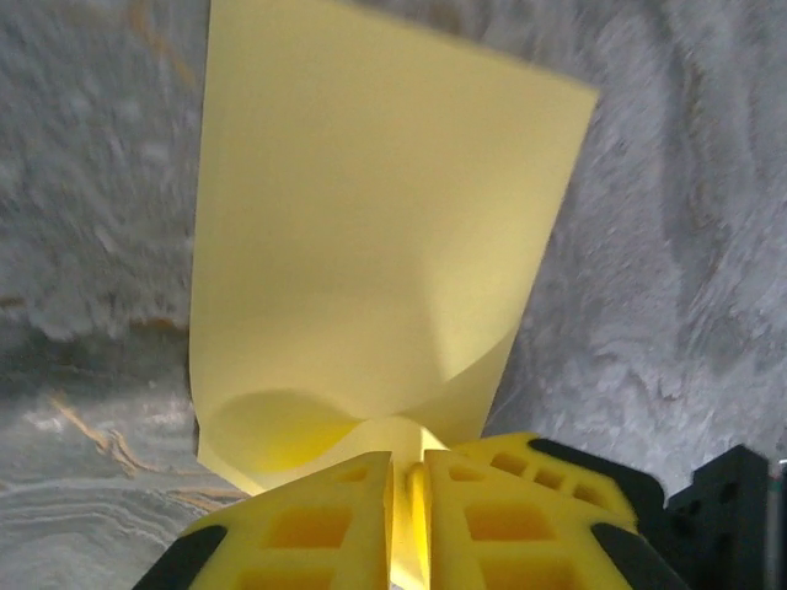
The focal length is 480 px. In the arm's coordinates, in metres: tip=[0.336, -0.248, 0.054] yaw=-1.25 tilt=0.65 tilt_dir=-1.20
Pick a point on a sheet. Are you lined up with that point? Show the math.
Sheet: at (369, 223)
Spot straight below the gripper: (313, 385)
Offset right in the image: about 0.017 m
Offset up in the image: about 0.040 m
Image right, in the arm's axes = (cos(yaw), sin(yaw)) = (cos(-1.25), sin(-1.25)) = (0.315, -0.949)
Image up, in the arm's axes = (-sin(yaw), cos(yaw)) = (0.949, 0.315)
Move = offset right * image right + offset up * image up = 0.017 * (0.315, -0.949) + 0.040 * (0.949, 0.315) = (0.043, -0.004) m
Goal = tip + move = (0.336, -0.248) + (0.043, -0.004) = (0.379, -0.252) m
Distance to move = sqrt(0.043^2 + (-0.004)^2) = 0.043 m
Lined up (within 0.02 m)? 0.043 >= 0.02, so no
